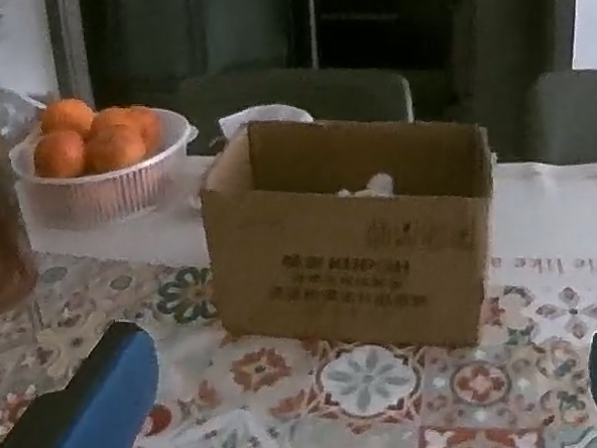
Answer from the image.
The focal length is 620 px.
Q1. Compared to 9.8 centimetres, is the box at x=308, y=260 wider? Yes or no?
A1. Yes.

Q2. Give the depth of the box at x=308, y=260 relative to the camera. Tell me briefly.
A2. The box at x=308, y=260 sits 498 millimetres from the camera.

